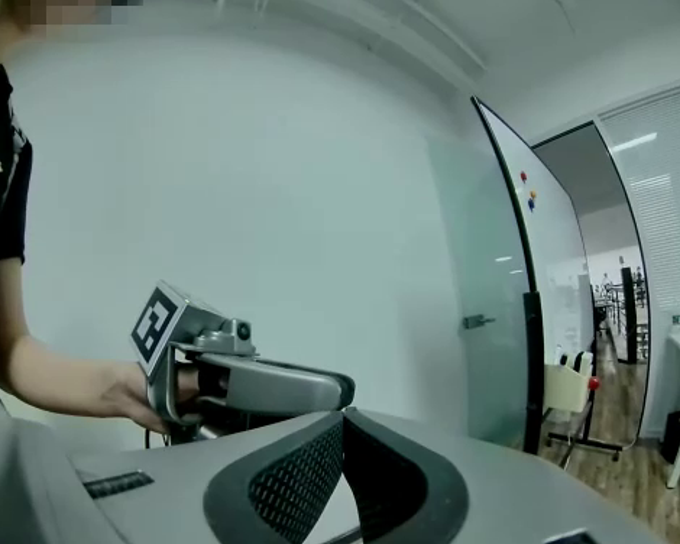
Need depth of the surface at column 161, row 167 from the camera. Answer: It's 70.4 cm away.
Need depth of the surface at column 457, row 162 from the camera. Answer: It's 147.6 cm away.
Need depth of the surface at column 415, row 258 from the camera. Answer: It's 108.0 cm away.
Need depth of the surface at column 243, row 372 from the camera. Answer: It's 12.4 cm away.
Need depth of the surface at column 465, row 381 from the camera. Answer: It's 105.7 cm away.
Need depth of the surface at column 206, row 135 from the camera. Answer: It's 79.7 cm away.
